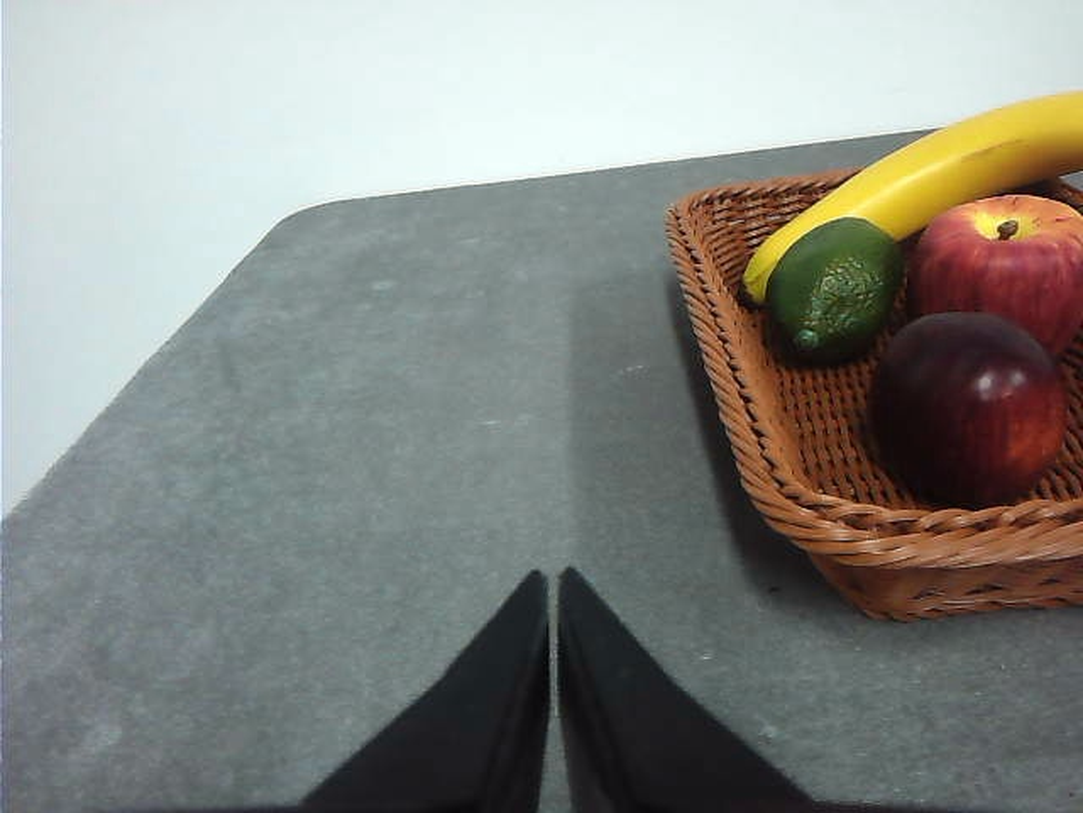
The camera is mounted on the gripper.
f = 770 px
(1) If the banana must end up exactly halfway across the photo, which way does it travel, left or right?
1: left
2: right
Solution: 1
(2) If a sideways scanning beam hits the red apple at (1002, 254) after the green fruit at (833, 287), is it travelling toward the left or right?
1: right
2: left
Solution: 1
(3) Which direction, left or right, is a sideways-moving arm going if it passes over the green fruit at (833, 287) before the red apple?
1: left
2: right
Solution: 2
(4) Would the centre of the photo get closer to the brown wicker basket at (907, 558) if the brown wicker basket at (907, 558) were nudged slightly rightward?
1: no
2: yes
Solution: 1
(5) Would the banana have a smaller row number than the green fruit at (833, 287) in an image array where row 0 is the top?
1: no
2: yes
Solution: 2
